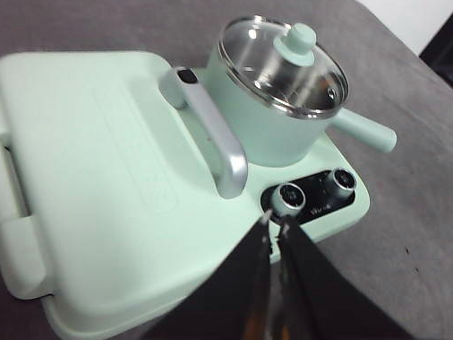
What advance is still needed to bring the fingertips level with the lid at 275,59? 34.0 centimeters
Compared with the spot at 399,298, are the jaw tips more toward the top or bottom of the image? top
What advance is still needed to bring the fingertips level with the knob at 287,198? 25.2 centimeters
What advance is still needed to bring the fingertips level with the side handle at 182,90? 26.0 centimeters
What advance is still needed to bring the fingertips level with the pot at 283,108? 26.7 centimeters
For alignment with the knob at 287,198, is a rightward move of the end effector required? yes
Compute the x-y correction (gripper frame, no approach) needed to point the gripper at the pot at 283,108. right: 0.7 centimeters / down: 4.4 centimeters
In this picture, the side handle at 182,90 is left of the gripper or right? left
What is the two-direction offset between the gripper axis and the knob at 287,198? right: 1.1 centimeters / down: 13.5 centimeters
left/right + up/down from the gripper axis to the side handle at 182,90 left: 8.7 centimeters / down: 2.5 centimeters
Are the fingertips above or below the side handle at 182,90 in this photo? below
